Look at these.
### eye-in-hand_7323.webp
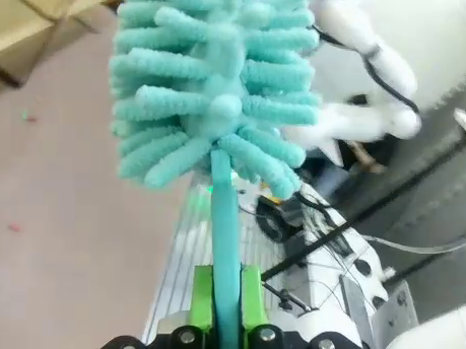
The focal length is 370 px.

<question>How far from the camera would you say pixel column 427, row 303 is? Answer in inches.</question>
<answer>roughly 101.5 inches</answer>
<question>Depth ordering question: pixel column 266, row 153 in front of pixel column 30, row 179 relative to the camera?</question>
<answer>yes</answer>
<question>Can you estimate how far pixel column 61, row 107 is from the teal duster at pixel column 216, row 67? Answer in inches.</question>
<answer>roughly 25.9 inches</answer>
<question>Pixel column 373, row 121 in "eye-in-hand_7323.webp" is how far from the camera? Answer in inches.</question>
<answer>roughly 41.8 inches</answer>
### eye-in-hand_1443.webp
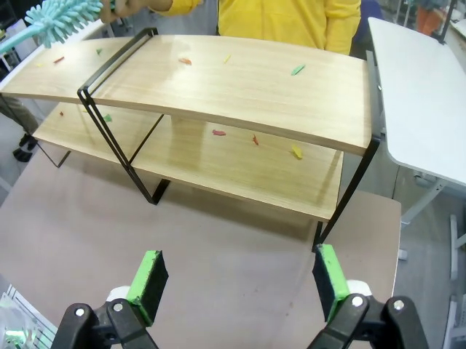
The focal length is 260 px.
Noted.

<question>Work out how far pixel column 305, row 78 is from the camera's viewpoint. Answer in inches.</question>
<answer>roughly 13.4 inches</answer>
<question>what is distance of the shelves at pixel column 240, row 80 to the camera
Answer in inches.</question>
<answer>roughly 13.6 inches</answer>
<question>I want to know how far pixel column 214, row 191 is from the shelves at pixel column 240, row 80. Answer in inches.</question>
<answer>roughly 8.1 inches</answer>
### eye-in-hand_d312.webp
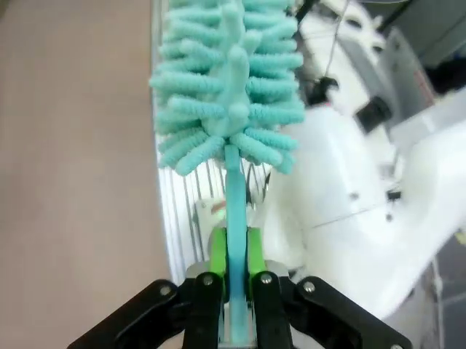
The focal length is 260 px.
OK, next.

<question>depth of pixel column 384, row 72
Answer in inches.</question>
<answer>roughly 34.2 inches</answer>
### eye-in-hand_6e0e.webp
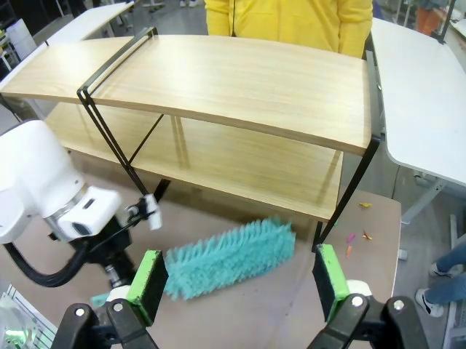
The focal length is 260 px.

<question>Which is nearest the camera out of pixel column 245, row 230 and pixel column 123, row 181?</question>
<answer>pixel column 245, row 230</answer>
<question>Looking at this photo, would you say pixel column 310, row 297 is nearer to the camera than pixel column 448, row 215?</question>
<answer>yes</answer>
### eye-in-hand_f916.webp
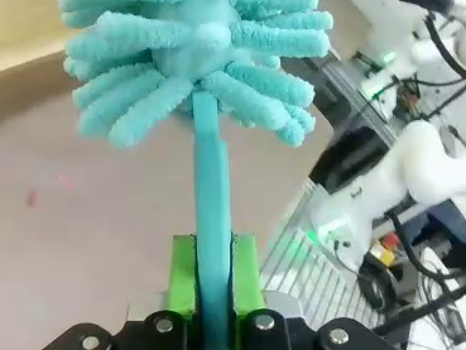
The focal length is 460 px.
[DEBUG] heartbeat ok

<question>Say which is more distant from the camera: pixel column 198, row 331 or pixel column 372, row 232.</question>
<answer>pixel column 372, row 232</answer>
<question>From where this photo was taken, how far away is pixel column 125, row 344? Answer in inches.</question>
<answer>roughly 4.0 inches</answer>
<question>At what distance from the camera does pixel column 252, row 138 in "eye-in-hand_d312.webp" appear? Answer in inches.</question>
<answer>roughly 5.1 inches</answer>
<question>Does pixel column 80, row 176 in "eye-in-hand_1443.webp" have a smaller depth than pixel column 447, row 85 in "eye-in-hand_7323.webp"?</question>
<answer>yes</answer>
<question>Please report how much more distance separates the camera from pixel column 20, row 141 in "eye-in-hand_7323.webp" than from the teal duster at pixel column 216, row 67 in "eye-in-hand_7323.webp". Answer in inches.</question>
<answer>roughly 17.1 inches</answer>
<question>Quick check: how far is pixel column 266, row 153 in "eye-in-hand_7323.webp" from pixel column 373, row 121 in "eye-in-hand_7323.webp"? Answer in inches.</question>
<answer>roughly 40.7 inches</answer>
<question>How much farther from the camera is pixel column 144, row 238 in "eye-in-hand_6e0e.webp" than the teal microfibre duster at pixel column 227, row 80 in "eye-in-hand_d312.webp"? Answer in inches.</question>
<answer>18.8 inches</answer>
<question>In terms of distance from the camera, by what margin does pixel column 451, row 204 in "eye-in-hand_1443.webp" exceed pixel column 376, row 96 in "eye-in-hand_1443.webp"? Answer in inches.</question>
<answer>roughly 39.8 inches</answer>
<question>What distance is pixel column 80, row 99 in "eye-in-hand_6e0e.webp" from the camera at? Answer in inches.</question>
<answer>roughly 13.9 inches</answer>
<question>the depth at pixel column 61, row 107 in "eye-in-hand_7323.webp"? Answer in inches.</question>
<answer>roughly 26.5 inches</answer>
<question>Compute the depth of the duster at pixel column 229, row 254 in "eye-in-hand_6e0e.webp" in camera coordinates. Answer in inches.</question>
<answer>roughly 19.0 inches</answer>
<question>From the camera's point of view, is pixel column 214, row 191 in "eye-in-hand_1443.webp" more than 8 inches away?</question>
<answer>yes</answer>
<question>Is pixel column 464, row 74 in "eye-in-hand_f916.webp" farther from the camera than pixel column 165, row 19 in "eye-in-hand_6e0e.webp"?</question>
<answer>no</answer>
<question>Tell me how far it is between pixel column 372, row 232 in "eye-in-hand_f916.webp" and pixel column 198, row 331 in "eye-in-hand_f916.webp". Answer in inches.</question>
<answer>roughly 46.8 inches</answer>
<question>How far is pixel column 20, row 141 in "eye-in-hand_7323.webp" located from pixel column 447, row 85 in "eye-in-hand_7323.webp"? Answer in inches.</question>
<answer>roughly 170.9 inches</answer>
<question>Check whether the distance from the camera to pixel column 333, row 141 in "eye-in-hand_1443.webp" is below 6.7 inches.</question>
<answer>no</answer>
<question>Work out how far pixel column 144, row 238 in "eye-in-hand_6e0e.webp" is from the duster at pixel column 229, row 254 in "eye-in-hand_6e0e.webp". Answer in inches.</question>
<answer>roughly 9.1 inches</answer>
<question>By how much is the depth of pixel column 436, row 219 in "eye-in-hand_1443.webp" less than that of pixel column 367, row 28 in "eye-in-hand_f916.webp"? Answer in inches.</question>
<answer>62.3 inches</answer>
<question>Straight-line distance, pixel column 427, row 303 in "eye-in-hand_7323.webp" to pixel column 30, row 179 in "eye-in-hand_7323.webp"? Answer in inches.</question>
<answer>roughly 117.2 inches</answer>
